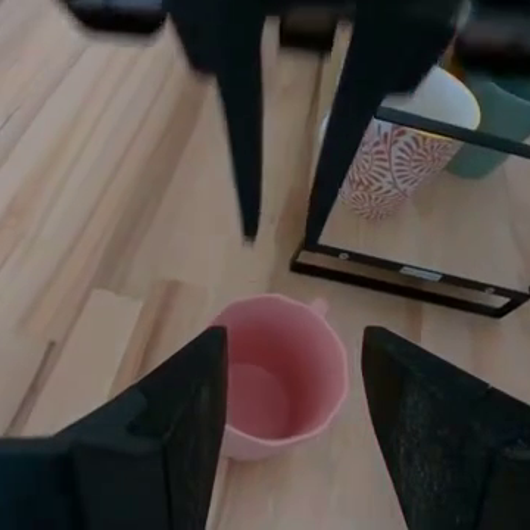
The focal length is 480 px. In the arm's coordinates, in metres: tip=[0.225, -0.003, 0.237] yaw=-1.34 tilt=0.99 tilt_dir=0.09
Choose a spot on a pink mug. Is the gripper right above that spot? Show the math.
Pink mug: at (287, 355)
Going straight down, the gripper lands at: (200, 519)
Error right in the picture: about 0.048 m
Error up in the picture: about 0.096 m
Picture right, in the arm's axes = (cos(yaw), sin(yaw)) = (cos(-1.34), sin(-1.34)) = (0.229, -0.973)
Picture up, in the arm's axes = (-sin(yaw), cos(yaw)) = (0.973, 0.229)
Move = error right * picture right + error up * picture up = 0.048 * (0.229, -0.973) + 0.096 * (0.973, 0.229) = (0.104, -0.025) m
Goal = tip + move = (0.225, -0.003) + (0.104, -0.025) = (0.329, -0.028) m
Length of the move = sqrt(0.104^2 + (-0.025)^2) = 0.107 m
Lined up (within 0.02 m)? 0.107 >= 0.02, so no
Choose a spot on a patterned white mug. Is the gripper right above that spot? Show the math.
Patterned white mug: at (405, 155)
Going straight down, the gripper lands at: (200, 519)
Error right in the picture: about 0.116 m
Error up in the picture: about 0.212 m
Picture right, in the arm's axes = (cos(yaw), sin(yaw)) = (cos(-1.34), sin(-1.34)) = (0.229, -0.973)
Picture up, in the arm's axes = (-sin(yaw), cos(yaw)) = (0.973, 0.229)
Move = error right * picture right + error up * picture up = 0.116 * (0.229, -0.973) + 0.212 * (0.973, 0.229) = (0.233, -0.064) m
Goal = tip + move = (0.225, -0.003) + (0.233, -0.064) = (0.458, -0.067) m
Length of the move = sqrt(0.233^2 + (-0.064)^2) = 0.242 m
Lined up (within 0.02 m)? 0.242 >= 0.02, so no
